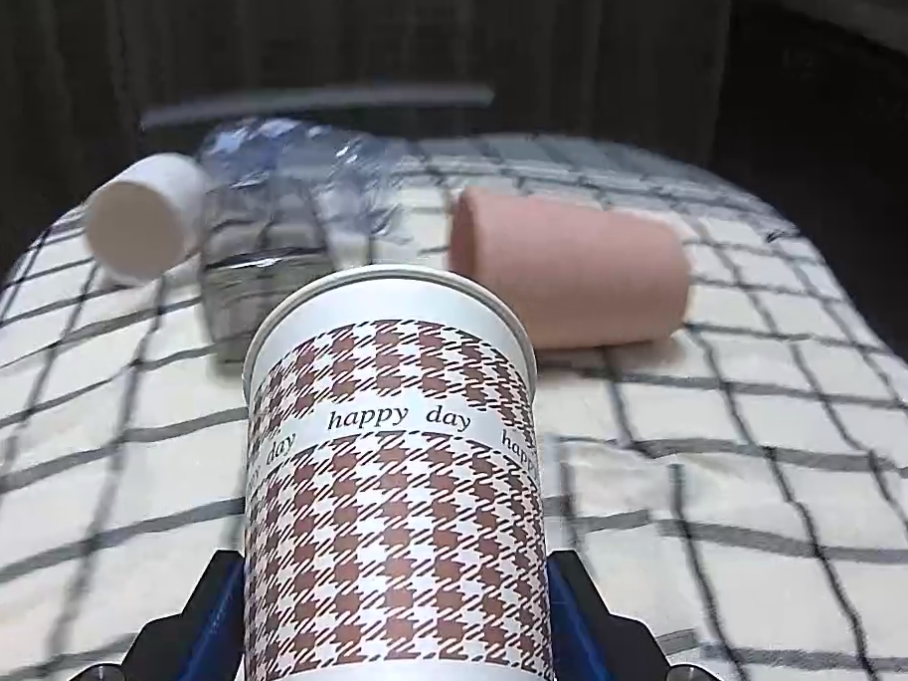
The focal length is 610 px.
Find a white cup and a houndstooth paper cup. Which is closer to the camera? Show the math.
White cup: at (143, 216), depth: about 30.6 cm
Houndstooth paper cup: at (398, 602), depth: about 8.4 cm
Comparison: 8.4 < 30.6
Closer: houndstooth paper cup
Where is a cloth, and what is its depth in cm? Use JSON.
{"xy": [762, 490], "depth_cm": 21.3}
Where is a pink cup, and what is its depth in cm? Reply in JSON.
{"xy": [586, 274], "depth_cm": 24.4}
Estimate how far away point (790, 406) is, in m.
0.25
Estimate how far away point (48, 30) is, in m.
0.74
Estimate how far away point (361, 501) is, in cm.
9.5
